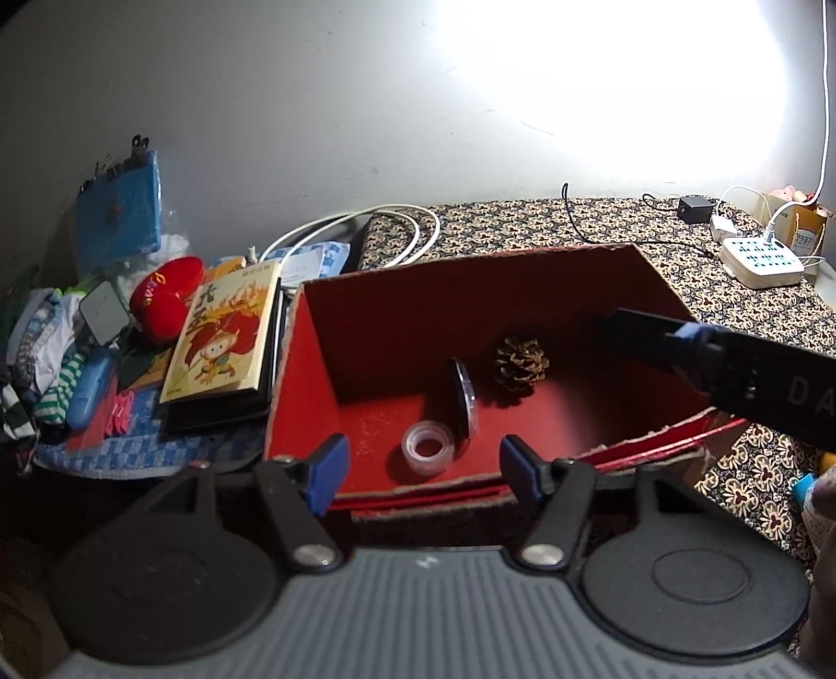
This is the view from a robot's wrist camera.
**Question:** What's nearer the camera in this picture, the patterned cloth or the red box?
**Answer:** The red box.

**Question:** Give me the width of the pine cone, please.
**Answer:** 4.8 cm.

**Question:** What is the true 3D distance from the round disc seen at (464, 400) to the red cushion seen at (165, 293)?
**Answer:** 45.3 cm.

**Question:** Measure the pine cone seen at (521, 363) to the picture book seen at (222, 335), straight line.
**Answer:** 33.1 cm.

